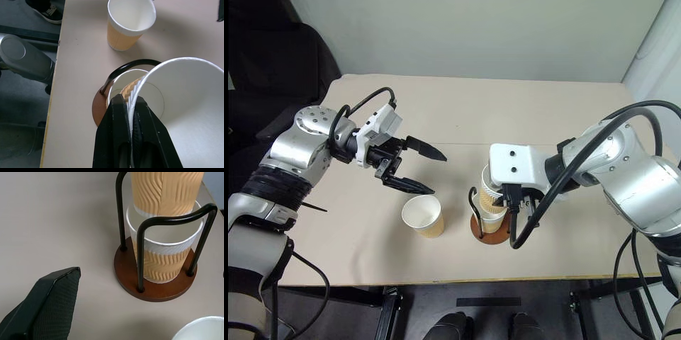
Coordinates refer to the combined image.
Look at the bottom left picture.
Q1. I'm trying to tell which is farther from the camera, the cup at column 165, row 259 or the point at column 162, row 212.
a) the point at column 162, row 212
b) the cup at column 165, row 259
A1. b

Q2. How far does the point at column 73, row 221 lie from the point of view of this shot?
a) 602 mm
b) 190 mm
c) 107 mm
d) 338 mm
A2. d

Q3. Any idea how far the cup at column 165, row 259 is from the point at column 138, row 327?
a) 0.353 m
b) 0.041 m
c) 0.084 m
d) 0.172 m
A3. c

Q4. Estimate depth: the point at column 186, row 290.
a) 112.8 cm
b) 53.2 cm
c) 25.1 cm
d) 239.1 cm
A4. c

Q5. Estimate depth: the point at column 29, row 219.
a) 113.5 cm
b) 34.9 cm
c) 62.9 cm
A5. b

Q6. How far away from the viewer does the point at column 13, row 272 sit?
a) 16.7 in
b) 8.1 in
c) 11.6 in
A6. c

